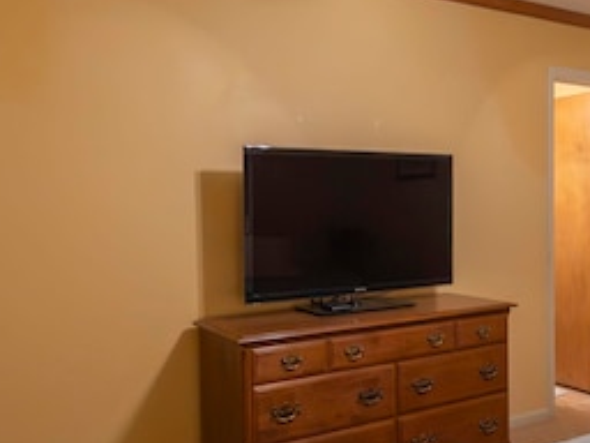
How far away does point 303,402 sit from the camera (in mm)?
2523

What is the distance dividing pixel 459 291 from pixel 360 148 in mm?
958

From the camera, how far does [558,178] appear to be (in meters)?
4.37

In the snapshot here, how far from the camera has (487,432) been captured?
2938 millimetres

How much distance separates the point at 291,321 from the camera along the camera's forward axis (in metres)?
2.69

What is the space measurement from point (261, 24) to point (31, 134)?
1.05 m

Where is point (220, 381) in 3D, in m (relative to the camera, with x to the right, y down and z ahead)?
(-0.27, 0.63, 2.70)

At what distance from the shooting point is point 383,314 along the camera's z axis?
2728 millimetres

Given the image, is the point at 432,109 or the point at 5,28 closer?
the point at 5,28

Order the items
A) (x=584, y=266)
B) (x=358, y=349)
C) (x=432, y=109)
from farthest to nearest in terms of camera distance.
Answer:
(x=584, y=266)
(x=432, y=109)
(x=358, y=349)

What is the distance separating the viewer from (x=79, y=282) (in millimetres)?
2751

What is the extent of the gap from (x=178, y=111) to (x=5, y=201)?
73 cm

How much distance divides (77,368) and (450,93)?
220 cm

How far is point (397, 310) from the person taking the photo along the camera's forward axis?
285 cm

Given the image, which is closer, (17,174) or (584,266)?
(17,174)

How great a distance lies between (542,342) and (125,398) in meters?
2.33

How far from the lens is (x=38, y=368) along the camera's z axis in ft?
8.83

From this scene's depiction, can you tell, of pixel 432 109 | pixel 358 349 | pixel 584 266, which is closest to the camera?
pixel 358 349

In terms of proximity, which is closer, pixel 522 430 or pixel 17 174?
pixel 17 174

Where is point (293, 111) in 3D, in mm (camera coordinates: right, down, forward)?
(16, -499, 3100)

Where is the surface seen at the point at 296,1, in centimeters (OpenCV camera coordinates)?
(3, -101, 311)

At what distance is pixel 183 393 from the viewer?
2910 millimetres

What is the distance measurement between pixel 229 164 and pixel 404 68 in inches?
41.8
